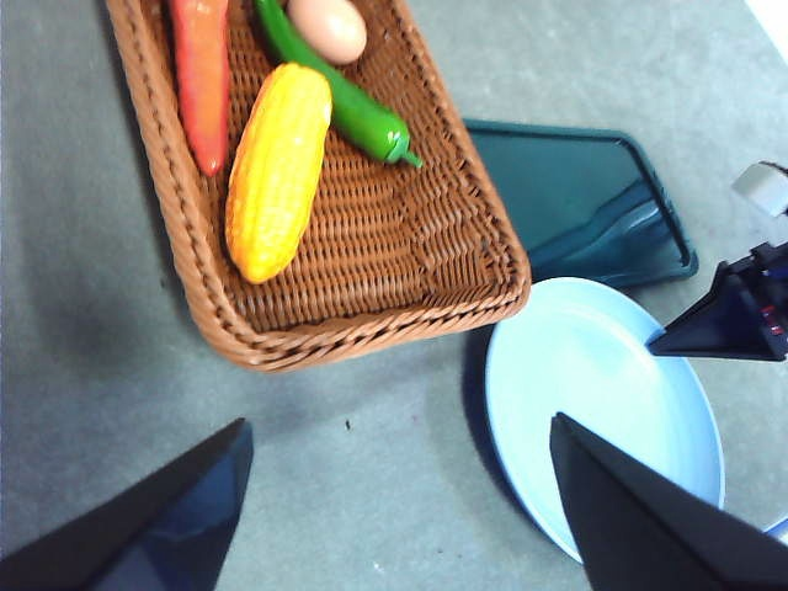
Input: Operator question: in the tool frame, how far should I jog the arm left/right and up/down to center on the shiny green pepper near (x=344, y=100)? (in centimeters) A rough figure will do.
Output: 4 cm to the left, then 6 cm up.
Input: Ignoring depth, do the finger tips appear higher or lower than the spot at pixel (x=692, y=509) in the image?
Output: Higher.
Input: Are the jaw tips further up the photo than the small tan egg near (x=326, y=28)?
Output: No.
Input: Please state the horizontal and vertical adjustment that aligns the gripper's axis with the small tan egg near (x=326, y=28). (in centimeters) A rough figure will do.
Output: 5 cm to the left, then 11 cm up.
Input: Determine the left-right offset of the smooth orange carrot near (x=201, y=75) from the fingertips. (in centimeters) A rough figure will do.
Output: 11 cm to the left.
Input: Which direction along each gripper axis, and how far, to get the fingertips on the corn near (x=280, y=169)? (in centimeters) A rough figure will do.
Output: 7 cm to the left, then 3 cm up, then 20 cm forward.
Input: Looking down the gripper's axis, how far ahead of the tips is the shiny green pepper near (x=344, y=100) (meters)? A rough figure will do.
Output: 0.29 m.
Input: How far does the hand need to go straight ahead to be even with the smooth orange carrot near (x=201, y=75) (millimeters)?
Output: 234 mm.
